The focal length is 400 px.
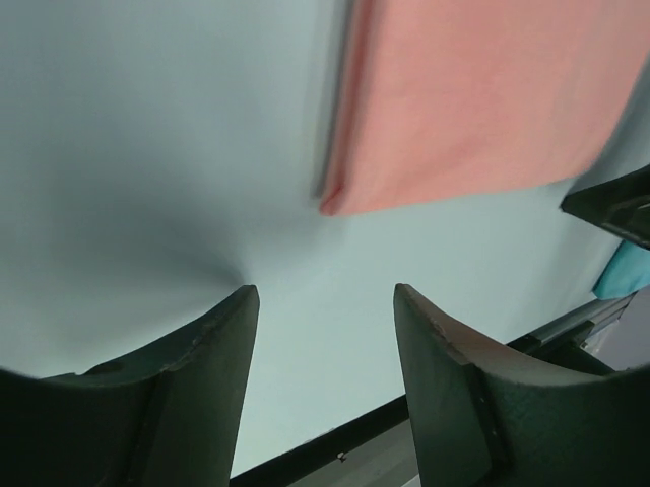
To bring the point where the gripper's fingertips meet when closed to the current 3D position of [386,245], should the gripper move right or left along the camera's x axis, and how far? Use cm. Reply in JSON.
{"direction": "right", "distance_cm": 3.1}

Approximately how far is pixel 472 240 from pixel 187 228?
17.8 cm

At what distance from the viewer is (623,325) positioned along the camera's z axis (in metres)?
0.730

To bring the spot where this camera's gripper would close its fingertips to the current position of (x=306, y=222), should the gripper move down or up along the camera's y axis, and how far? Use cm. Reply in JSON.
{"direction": "up", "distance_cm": 2.5}

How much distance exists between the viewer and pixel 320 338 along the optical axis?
197 millimetres

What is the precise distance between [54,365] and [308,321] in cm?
9.9

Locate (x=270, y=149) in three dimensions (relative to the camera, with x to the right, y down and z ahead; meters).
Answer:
(-0.019, -0.031, 0.131)

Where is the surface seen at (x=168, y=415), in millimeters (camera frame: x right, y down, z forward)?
(-28, 30, 68)

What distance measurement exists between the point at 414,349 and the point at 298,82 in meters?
0.090

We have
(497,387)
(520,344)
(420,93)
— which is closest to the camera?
(497,387)

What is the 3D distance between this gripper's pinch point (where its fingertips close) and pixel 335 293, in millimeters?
39

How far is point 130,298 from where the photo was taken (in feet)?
0.415

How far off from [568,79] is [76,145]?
0.223 metres

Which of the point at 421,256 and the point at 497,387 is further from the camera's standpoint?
the point at 421,256

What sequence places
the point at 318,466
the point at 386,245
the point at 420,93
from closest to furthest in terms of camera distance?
1. the point at 420,93
2. the point at 386,245
3. the point at 318,466

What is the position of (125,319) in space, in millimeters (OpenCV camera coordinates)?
(-66, 25, 129)

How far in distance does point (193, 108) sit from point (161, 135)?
0.038 feet

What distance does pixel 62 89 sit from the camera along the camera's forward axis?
0.299 feet

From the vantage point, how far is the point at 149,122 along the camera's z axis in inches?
4.15

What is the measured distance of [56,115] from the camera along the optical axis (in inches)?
3.66

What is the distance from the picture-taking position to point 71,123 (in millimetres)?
95

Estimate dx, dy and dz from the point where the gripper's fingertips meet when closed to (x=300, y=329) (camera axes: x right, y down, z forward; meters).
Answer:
(-0.011, 0.023, 0.035)

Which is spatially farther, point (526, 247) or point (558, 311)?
point (558, 311)

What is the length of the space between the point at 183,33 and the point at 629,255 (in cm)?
56.2

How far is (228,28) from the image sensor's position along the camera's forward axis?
0.106 meters

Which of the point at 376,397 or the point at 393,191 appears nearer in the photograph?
the point at 393,191

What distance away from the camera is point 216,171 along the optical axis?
12.4cm
